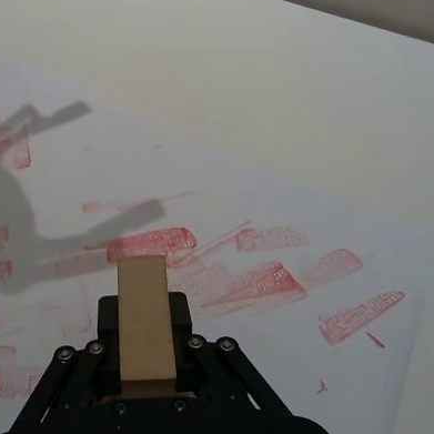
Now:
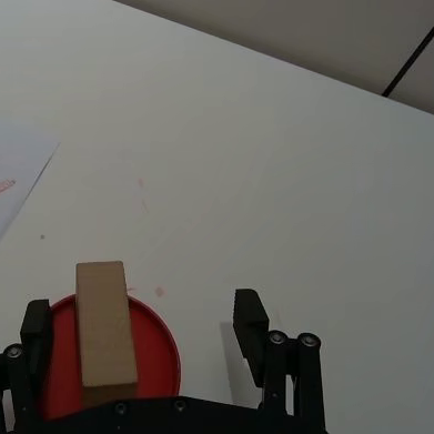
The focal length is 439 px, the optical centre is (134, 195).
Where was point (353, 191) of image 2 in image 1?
out of view
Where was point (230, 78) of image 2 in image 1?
out of view
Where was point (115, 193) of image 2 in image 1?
out of view
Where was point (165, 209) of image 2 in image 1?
out of view
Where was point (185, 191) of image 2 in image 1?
out of view
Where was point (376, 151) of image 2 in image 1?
out of view
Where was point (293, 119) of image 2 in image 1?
out of view
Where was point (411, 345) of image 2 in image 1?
out of view
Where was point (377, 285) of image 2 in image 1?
out of view
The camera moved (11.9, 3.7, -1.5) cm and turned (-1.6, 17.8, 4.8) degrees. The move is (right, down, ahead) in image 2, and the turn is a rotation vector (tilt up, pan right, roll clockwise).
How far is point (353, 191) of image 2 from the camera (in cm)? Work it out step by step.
Same point in image 1: out of view, so can't triangulate
Depth ~ 25.3 cm
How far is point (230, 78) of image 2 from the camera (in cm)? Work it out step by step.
Same point in image 1: out of view, so can't triangulate
Depth ~ 29.6 cm
